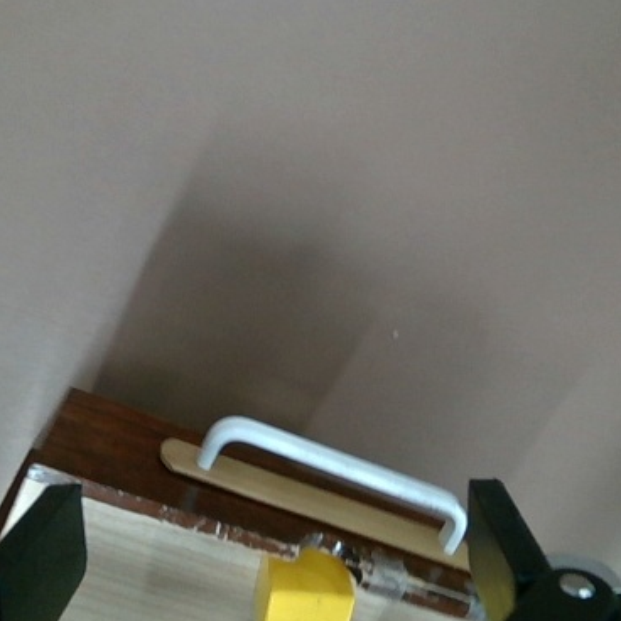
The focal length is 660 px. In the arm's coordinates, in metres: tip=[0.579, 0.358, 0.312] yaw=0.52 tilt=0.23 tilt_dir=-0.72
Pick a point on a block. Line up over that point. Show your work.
Block: pixel (309, 608)
Where the gripper would land: (266, 196)
Error right in the picture ≈ 0.015 m
Error up in the picture ≈ -0.197 m
Picture right, in the arm's axes = (cos(yaw), sin(yaw)) = (cos(0.52), sin(0.52)) = (0.868, 0.497)
Picture up, in the arm's axes = (-sin(yaw), cos(yaw)) = (-0.497, 0.868)
Move = error right × picture right + error up × picture up = 0.015 × (0.868, 0.497) + (-0.197) × (-0.497, 0.868) = (0.111, -0.164) m
Goal = tip + move = (0.579, 0.358) + (0.111, -0.164) = (0.690, 0.194) m
Distance to move = √(0.111² + (-0.164)²) = 0.198 m
Lined up already (within 0.02 m)? 0.198 ≥ 0.02, so no
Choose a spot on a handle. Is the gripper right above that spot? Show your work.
Handle: pixel (334, 464)
Where the gripper would land: (266, 196)
Error right in the picture ≈ 0.032 m
Error up in the picture ≈ -0.117 m
Picture right, in the arm's axes = (cos(yaw), sin(yaw)) = (cos(0.52), sin(0.52)) = (0.868, 0.497)
Picture up, in the arm's axes = (-sin(yaw), cos(yaw)) = (-0.497, 0.868)
Move = error right × picture right + error up × picture up = 0.032 × (0.868, 0.497) + (-0.117) × (-0.497, 0.868) = (0.086, -0.086) m
Goal = tip + move = (0.579, 0.358) + (0.086, -0.086) = (0.665, 0.272) m
Distance to move = √(0.086² + (-0.086)²) = 0.122 m
Lined up (within 0.02 m)? 0.122 ≥ 0.02, so no
